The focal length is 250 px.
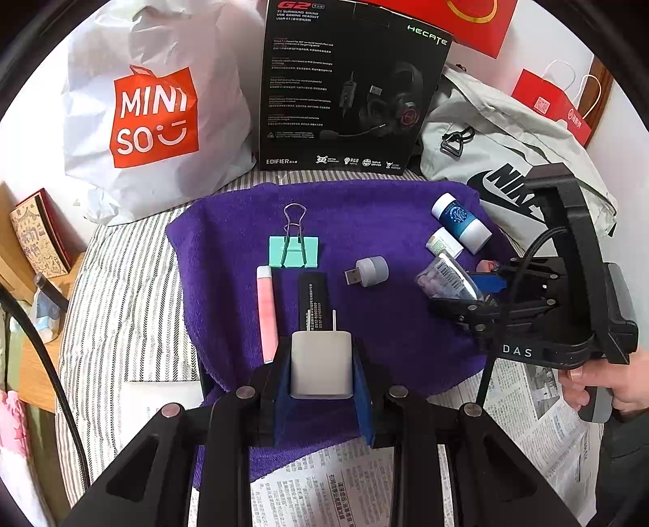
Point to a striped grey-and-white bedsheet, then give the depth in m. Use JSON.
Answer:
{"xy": [122, 291], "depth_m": 0.183}

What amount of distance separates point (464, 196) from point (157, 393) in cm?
39.3

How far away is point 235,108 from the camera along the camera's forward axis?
0.194 metres

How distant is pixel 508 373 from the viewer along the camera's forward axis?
0.185m

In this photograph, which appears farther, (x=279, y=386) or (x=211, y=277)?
(x=211, y=277)

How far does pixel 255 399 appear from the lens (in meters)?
0.072

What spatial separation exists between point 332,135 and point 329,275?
0.184 metres

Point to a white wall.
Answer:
(243, 24)

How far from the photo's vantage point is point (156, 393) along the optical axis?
141 mm

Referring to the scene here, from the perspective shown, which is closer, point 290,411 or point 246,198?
point 290,411

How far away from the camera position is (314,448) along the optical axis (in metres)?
0.136

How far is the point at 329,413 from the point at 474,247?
9.08 inches

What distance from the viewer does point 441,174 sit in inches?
12.31

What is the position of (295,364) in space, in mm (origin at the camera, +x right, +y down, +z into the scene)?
(-10, 35, 99)

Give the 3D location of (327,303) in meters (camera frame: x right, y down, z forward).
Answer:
(0.005, 0.017, 0.192)

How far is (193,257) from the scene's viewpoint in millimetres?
173

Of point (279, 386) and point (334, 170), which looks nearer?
point (279, 386)

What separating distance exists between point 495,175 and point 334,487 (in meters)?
0.389

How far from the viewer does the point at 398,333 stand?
0.192 m
